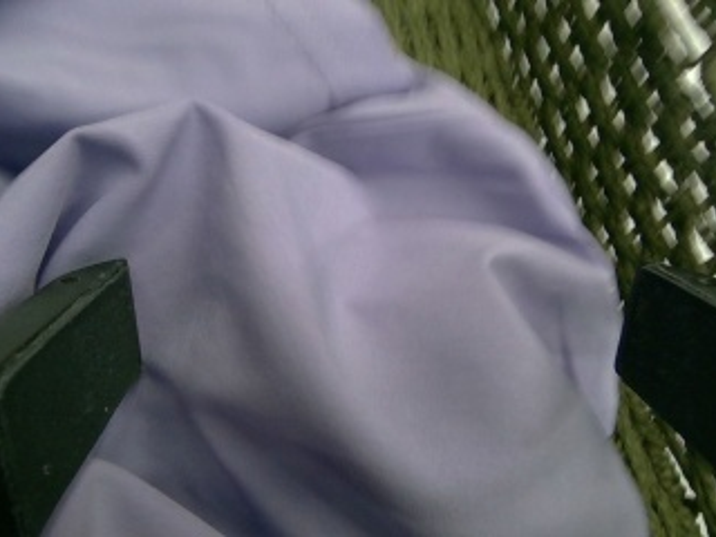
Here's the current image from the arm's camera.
[INFO] pixel of the basket wall: (611, 135)
[INFO] d(the point at (708, 121), the point at (446, 23)): 110 millimeters
